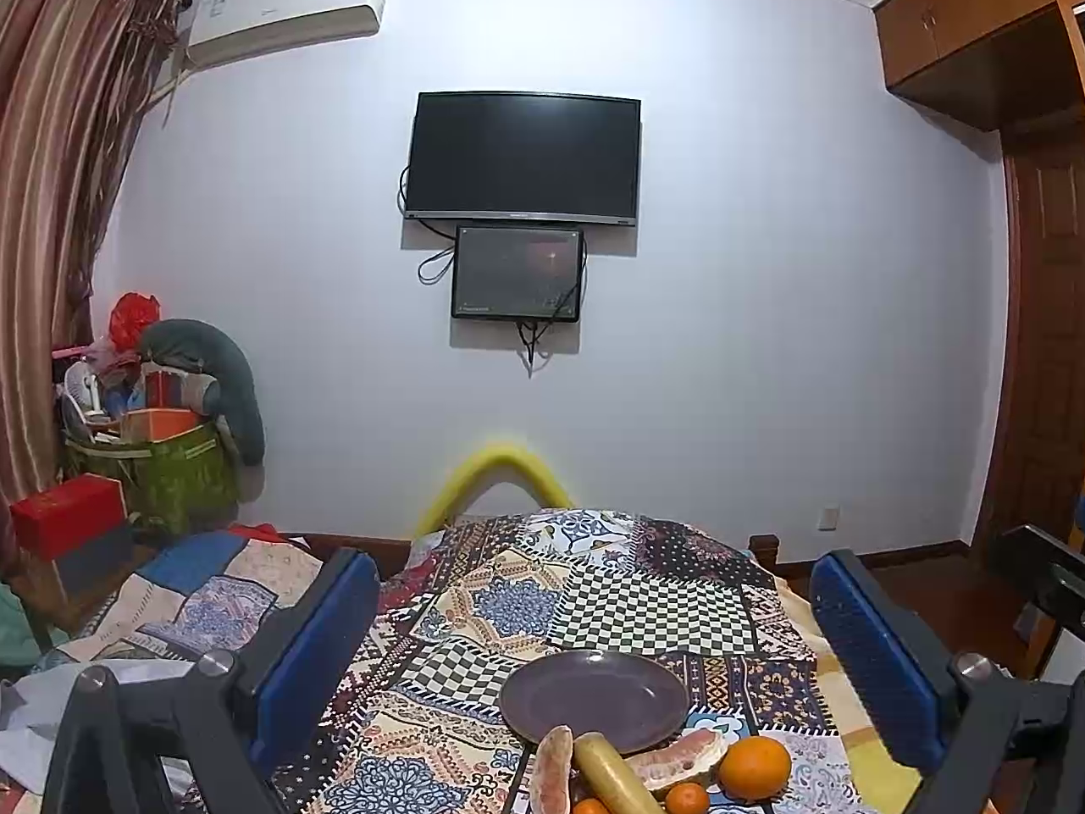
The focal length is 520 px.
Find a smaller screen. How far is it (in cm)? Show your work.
Location: (516, 274)
Endpoints: (453, 272), (583, 277)
Span in the image = sqrt((583 - 453)**2 + (277 - 272)**2) = 130 px
True span ~ 39.9 cm
Distance from the camera = focal length * true span / span in the image = 520 * 39.9 / 130 = 159.6 cm
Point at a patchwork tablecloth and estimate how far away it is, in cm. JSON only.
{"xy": [654, 605], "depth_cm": 71.6}
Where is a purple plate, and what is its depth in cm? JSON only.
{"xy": [595, 697], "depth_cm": 49.7}
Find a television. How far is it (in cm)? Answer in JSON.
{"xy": [523, 160], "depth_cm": 147.9}
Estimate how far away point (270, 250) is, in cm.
148.4
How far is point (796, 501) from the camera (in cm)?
187.1
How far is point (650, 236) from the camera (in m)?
1.638
